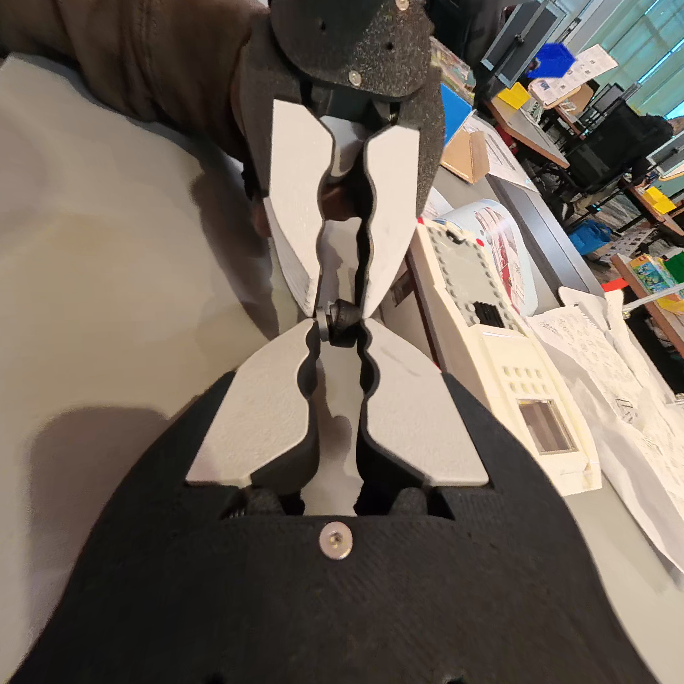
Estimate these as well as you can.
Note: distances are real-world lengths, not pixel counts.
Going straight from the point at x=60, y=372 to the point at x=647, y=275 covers 1902 millimetres.
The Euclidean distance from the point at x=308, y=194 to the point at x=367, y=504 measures 160 millimetres.
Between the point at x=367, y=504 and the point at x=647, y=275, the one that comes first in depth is the point at x=367, y=504.
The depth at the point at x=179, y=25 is 169 millimetres.
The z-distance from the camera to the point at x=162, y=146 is 214 millimetres.
